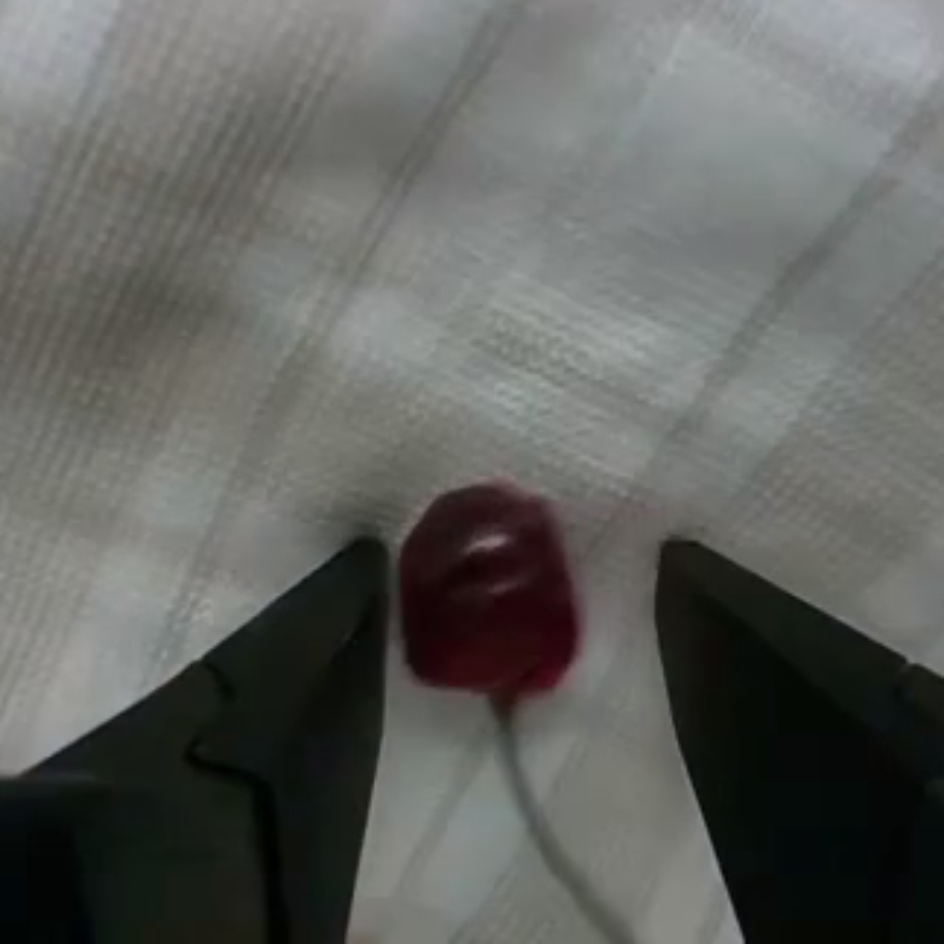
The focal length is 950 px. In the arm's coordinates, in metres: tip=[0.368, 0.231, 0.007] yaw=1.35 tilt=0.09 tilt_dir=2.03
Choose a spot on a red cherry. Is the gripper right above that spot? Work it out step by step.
Red cherry: pixel (489, 594)
Where the gripper would land: (540, 590)
Gap right in the image ≈ -0.008 m
Gap up in the image ≈ 0.006 m
Image right, in the arm's axes = (cos(yaw), sin(yaw)) = (cos(1.35), sin(1.35)) = (0.219, 0.976)
Image up, in the arm's axes = (-sin(yaw), cos(yaw)) = (-0.976, 0.219)
Move = gap right · image right + gap up · image up = -0.008 · (0.219, 0.976) + 0.006 · (-0.976, 0.219) = (-0.008, -0.006) m
Target = tip + move = (0.368, 0.231) + (-0.008, -0.006) = (0.360, 0.225) m
Length of the move = √((-0.008)² + (-0.006)²) = 0.010 m
Lined up (within 0.02 m)? 0.010 < 0.02, so yes
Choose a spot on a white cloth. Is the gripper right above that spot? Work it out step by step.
White cloth: pixel (112, 229)
Where the gripper would land: (540, 590)
Gap right in the image ≈ -0.041 m
Gap up in the image ≈ 0.043 m
Image right, in the arm's axes = (cos(yaw), sin(yaw)) = (cos(1.35), sin(1.35)) = (0.219, 0.976)
Image up, in the arm's axes = (-sin(yaw), cos(yaw)) = (-0.976, 0.219)
Move = gap right · image right + gap up · image up = -0.041 · (0.219, 0.976) + 0.043 · (-0.976, 0.219) = (-0.051, -0.031) m
Target = tip + move = (0.368, 0.231) + (-0.051, -0.031) = (0.317, 0.200) m
Length of the move = √((-0.051)² + (-0.031)²) = 0.060 m
Lined up (within 0.02 m)? 0.060 ≥ 0.02, so no
